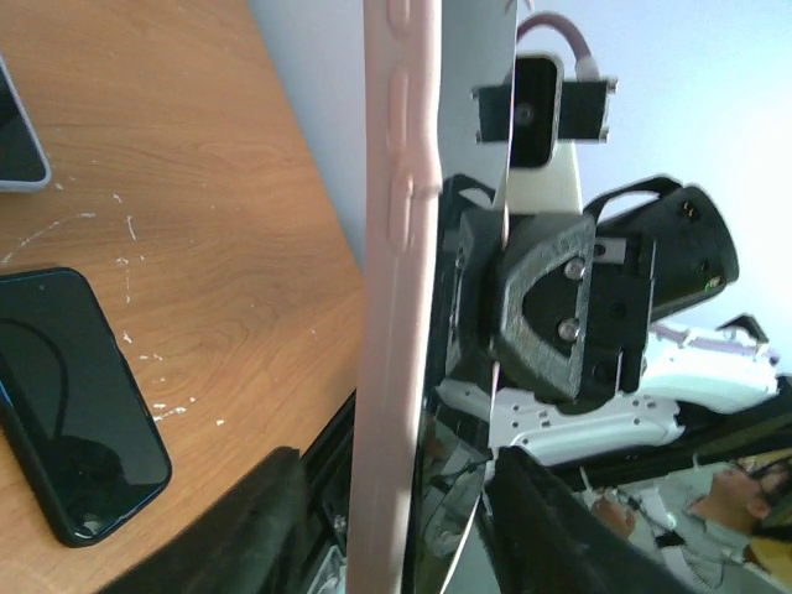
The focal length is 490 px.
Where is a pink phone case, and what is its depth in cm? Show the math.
Location: (396, 311)
Edge pixels: (365, 296), (432, 298)
Span in pixels = sqrt((432 - 365)^2 + (298 - 296)^2) = 67 px
Actual span: about 1.1 cm
Depth = focal length * actual span / span in pixels = 490 * 1.1 / 67 = 8.0 cm
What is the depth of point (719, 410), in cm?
42.3
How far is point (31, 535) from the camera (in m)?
0.238
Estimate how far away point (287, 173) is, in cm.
65.6
